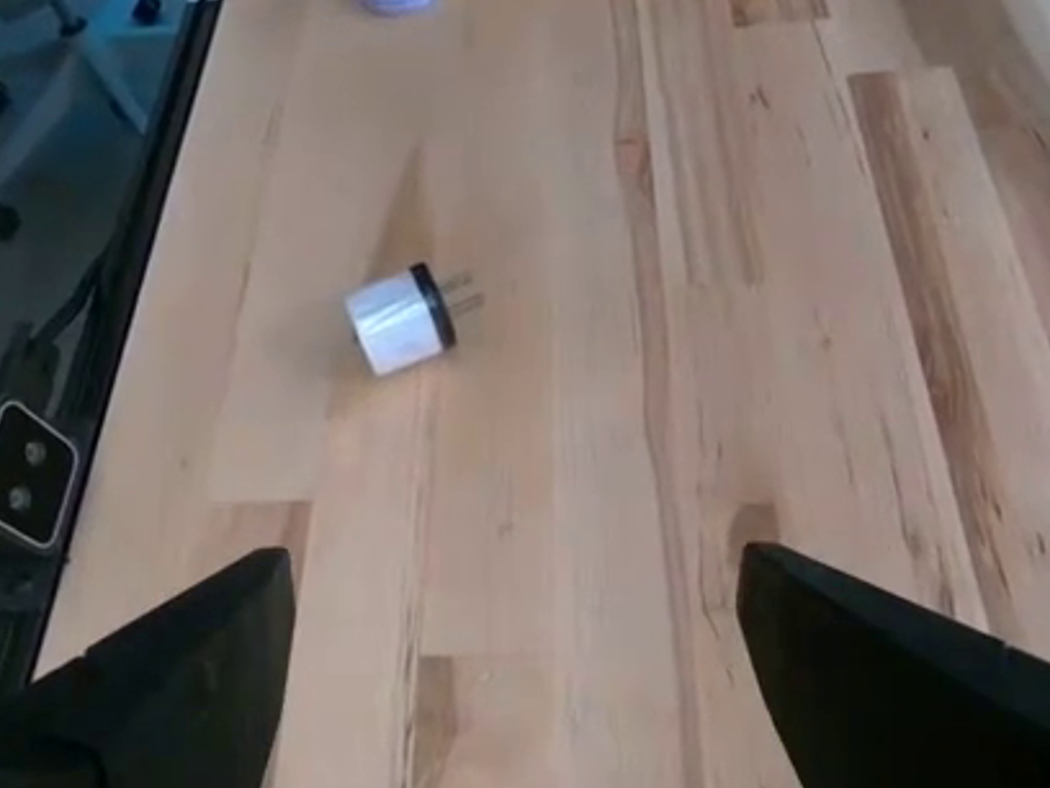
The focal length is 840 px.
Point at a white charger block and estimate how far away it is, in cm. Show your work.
Pixel: (395, 307)
Endpoints: (357, 338), (443, 302)
Size in pixels = √((443 - 357)² + (338 - 302)²) = 93 px
Physical size ≈ 3.4 cm
Distance = focal length × physical size / size in pixels = 840 × 3.4 / 93 = 30.7 cm
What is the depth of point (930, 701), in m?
0.071
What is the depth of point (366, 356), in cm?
31.4
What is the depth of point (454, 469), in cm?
30.7
